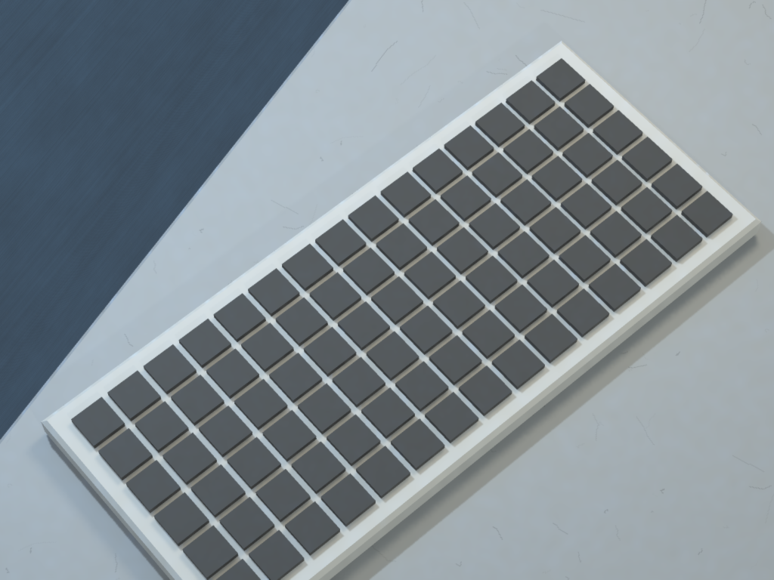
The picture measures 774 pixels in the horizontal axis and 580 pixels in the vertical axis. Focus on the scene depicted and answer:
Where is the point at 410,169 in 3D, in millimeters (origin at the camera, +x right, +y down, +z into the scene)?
(10, -54, 858)

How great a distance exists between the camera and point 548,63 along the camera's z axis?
885 mm

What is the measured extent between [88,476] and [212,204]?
0.15 metres

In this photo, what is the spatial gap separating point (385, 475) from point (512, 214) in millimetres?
139

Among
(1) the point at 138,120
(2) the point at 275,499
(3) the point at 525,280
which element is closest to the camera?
(2) the point at 275,499

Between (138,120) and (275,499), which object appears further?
(138,120)

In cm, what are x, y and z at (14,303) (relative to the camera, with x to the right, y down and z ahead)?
(-27.4, 1.0, 139.6)

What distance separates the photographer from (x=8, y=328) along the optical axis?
1.41 meters

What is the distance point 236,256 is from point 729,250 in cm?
22.0

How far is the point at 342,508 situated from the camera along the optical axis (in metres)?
0.78

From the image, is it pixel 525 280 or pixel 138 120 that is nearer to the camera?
pixel 525 280

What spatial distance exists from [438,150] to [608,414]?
143 millimetres

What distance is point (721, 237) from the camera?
84.1cm

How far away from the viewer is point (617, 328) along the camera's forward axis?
0.82 meters

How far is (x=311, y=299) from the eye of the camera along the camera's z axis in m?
0.83

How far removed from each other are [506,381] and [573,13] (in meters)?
0.21

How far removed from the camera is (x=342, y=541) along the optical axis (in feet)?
2.54

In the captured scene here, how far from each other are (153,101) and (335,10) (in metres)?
0.30

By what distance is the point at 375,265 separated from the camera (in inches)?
32.71

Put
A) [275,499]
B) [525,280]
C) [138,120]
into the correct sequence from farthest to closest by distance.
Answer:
[138,120], [525,280], [275,499]

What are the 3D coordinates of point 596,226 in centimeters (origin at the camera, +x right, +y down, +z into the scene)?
(9.3, -2.8, 84.0)

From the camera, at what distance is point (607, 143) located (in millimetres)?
862
